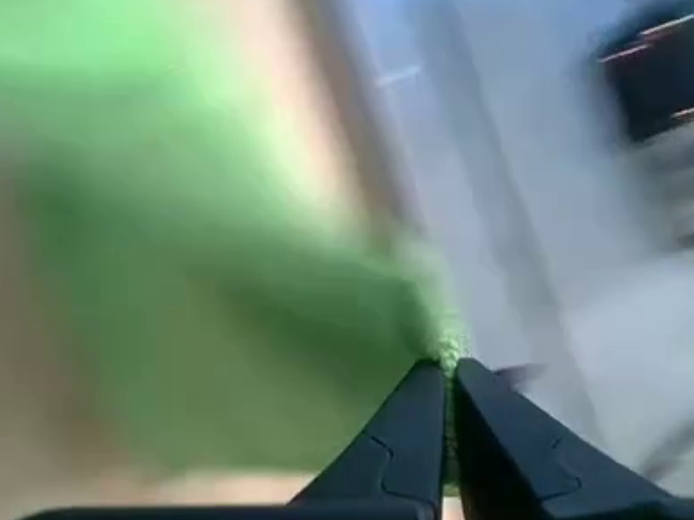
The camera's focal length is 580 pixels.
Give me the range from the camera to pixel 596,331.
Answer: approx. 2.28 meters
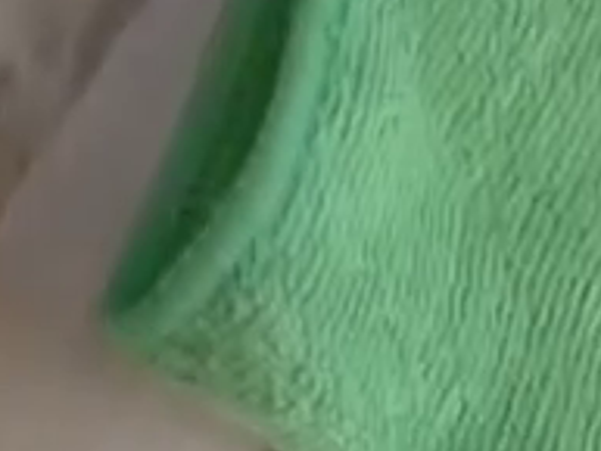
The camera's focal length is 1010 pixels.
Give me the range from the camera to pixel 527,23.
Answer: approx. 0.15 meters
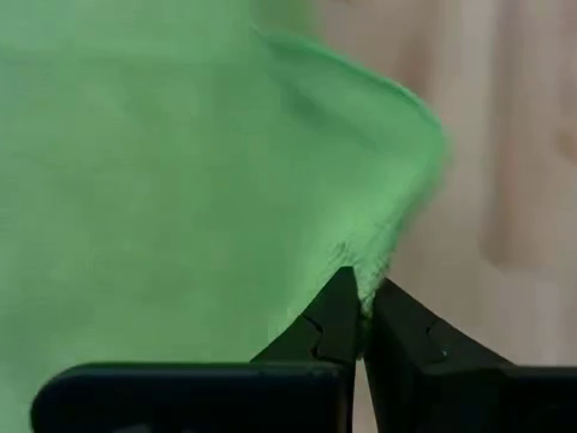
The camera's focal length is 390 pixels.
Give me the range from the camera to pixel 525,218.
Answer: approx. 0.20 meters
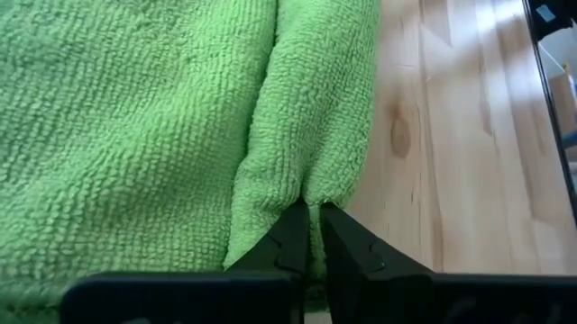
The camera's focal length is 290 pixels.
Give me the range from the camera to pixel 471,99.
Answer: approx. 0.18 meters
